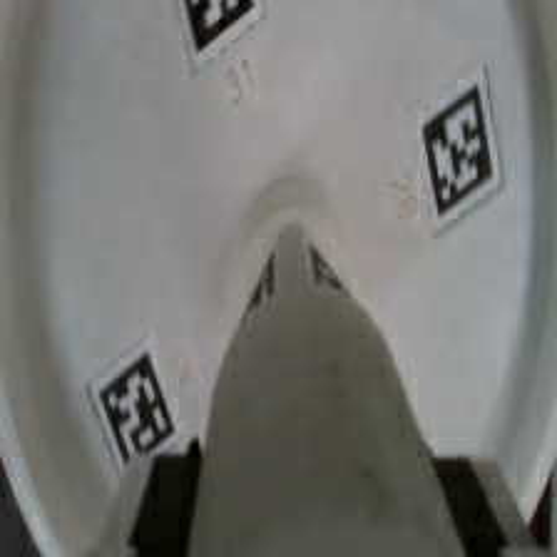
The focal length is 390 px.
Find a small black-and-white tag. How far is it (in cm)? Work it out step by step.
Location: (130, 404)
Edges: (101, 417), (162, 395)
Size in pixels = sqrt((162 - 101)**2 + (417 - 395)**2) = 65 px
True size ~ 2.3 cm
Depth = focal length * true size / size in pixels = 390 * 2.3 / 65 = 13.8 cm
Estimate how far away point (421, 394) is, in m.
0.15
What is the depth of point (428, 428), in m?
0.15
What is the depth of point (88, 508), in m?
0.15
